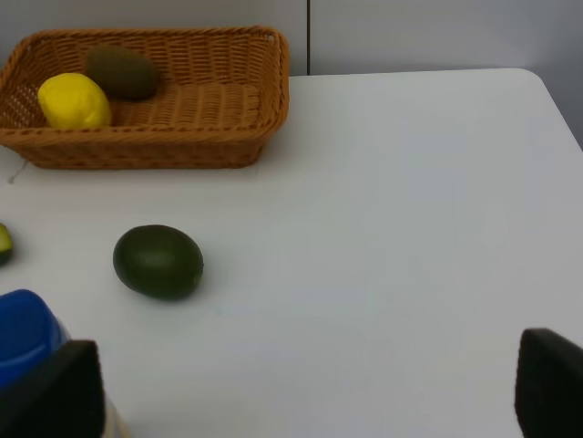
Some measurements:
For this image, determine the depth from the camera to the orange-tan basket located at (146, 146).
approx. 523 millimeters
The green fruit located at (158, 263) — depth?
approx. 426 millimeters
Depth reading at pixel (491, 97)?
approx. 648 millimeters
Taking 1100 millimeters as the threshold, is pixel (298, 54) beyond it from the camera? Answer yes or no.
no
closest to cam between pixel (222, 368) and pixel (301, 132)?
pixel (222, 368)
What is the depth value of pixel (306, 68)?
approx. 708 millimeters
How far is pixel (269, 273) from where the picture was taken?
approx. 477 millimeters
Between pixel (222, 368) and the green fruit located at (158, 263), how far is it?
approx. 93 millimeters
